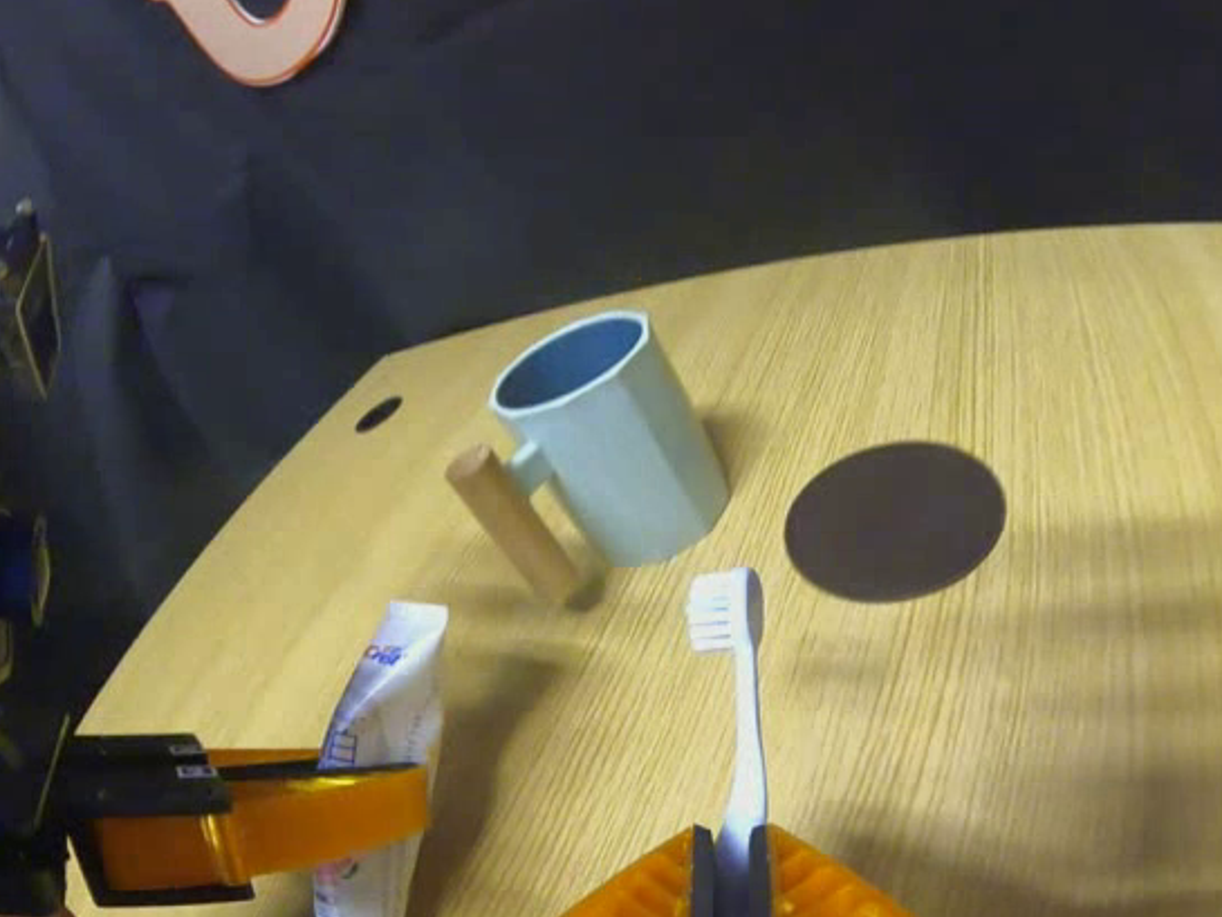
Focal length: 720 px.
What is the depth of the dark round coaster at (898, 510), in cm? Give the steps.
True size ≈ 9.2 cm
Edges: (788, 548), (1004, 494)
Size in the image = √((1004 - 788)² + (548 - 494)²) = 223 px
Distance from the camera = focal length × true size / size in the image = 720 × 9.2 / 223 = 29.7 cm
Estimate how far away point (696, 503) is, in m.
0.307
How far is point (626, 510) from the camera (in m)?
0.295
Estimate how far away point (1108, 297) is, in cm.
34.5
